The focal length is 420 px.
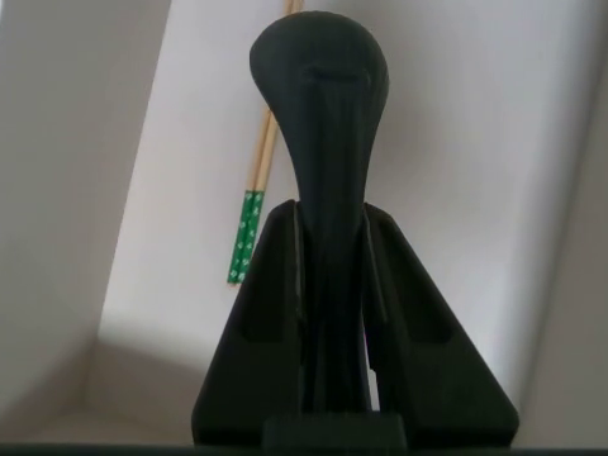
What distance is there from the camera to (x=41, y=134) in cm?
23.7

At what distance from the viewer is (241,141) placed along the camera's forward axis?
1.046 feet

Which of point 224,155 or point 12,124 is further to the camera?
point 224,155

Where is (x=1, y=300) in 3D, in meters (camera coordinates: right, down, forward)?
(-0.177, 0.043, 0.238)

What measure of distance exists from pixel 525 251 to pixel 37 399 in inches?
14.24

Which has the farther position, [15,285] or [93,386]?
[93,386]

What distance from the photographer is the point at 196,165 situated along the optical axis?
0.322 metres

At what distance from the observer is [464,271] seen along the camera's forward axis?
29.8cm

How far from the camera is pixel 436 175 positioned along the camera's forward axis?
0.303m

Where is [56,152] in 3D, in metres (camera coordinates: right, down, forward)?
(-0.153, -0.047, 0.251)

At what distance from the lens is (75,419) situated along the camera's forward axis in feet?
1.054

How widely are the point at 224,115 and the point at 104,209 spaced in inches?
4.55

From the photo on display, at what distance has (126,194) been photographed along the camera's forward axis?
326 millimetres

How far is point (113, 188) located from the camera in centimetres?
31.1

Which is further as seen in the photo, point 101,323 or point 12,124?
point 101,323

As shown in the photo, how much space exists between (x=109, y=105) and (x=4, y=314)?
151 mm

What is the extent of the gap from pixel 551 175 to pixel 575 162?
16 mm
